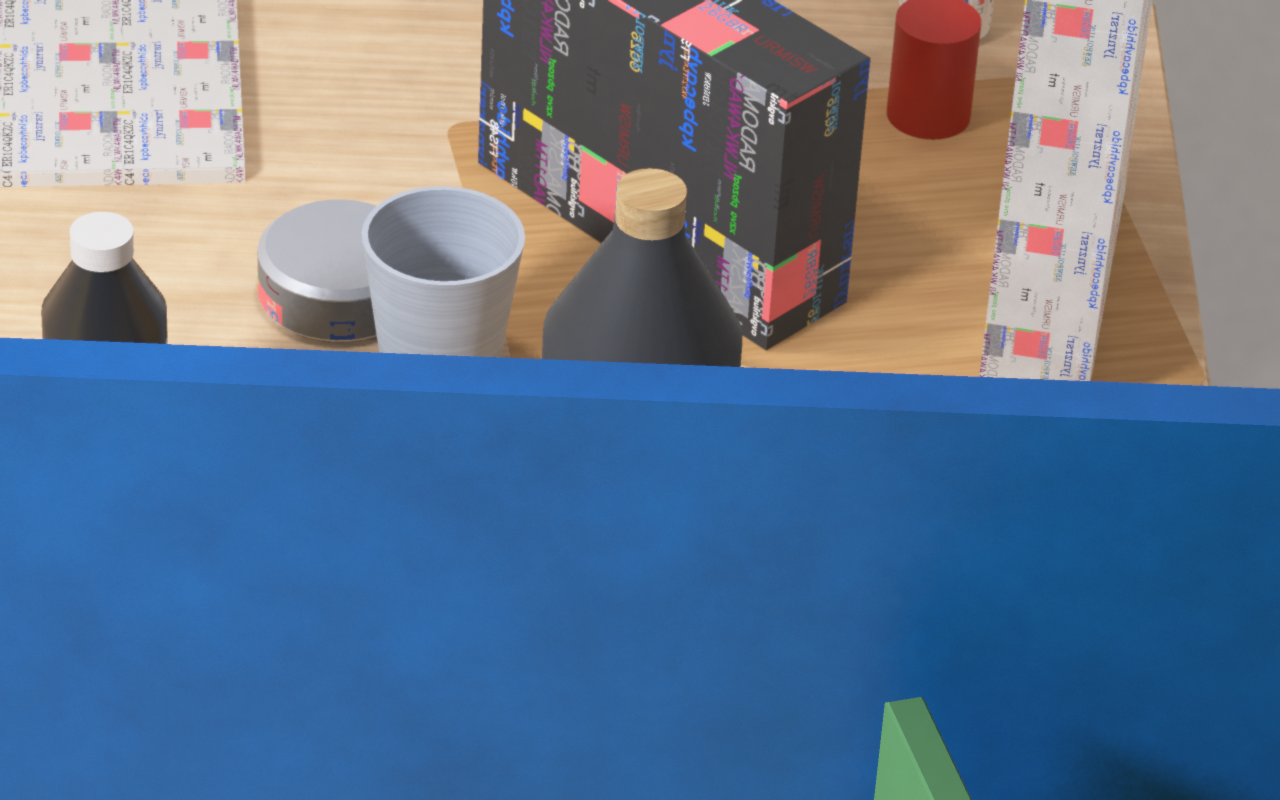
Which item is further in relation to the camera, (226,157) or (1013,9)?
(1013,9)

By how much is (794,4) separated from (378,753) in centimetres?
105.1

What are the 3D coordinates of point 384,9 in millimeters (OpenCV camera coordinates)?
(-145, -222, 2595)

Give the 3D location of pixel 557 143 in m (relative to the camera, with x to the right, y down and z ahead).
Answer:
(-0.044, -0.136, 2.423)

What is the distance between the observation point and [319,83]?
2.536m

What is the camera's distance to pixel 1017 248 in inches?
90.01

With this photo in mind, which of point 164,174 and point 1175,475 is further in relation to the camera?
point 164,174

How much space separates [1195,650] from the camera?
5.292 feet

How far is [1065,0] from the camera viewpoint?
219.0 centimetres

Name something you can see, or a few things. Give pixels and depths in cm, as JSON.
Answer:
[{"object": "can", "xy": [318, 272], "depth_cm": 234.8}, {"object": "cup", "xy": [442, 271], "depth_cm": 233.4}]

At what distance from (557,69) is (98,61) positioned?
11.34 inches

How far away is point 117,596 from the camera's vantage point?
1.599 m

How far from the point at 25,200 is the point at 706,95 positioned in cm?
38.7

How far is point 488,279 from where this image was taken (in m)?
2.256

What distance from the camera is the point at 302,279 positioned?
2.342 m

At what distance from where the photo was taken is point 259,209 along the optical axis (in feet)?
8.020

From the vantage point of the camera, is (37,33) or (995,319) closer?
(995,319)

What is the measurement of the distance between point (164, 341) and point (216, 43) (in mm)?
383
